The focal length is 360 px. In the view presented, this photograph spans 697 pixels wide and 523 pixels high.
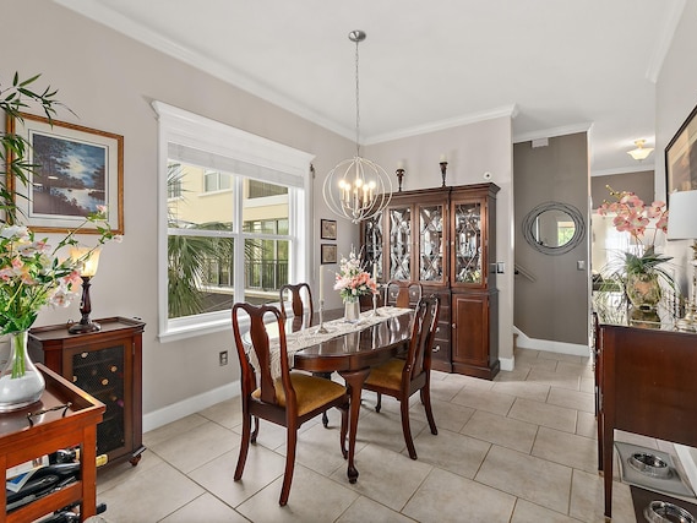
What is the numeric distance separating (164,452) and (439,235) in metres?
3.20

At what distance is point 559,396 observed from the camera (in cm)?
326

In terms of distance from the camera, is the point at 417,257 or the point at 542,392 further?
the point at 417,257

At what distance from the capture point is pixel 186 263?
316 centimetres

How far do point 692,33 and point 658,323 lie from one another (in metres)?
1.75

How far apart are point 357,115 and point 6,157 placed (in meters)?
3.14

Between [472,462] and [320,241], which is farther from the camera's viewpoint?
[320,241]

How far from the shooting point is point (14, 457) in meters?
1.12

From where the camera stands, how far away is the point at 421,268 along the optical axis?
4.17 meters

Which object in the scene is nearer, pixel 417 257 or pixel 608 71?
pixel 608 71

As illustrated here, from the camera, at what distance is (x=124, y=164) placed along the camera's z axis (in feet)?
8.41

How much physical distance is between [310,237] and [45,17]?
2.63m

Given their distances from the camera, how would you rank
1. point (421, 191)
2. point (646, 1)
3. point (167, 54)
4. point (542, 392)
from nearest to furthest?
point (646, 1), point (167, 54), point (542, 392), point (421, 191)

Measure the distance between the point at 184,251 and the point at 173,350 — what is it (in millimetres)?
827

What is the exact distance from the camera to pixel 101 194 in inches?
96.4

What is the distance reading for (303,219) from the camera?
4074 millimetres

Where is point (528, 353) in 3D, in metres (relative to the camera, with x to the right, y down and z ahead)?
(2.35, 1.20, 4.61)

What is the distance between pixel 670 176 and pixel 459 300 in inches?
79.8

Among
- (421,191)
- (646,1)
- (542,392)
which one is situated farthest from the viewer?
(421,191)

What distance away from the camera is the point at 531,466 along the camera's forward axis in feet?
7.21

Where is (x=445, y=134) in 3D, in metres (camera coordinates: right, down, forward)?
(1.18, -1.55, 4.34)

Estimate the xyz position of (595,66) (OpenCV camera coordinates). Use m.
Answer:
(2.12, -1.67, 3.02)

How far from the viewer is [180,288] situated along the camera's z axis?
3.12 m
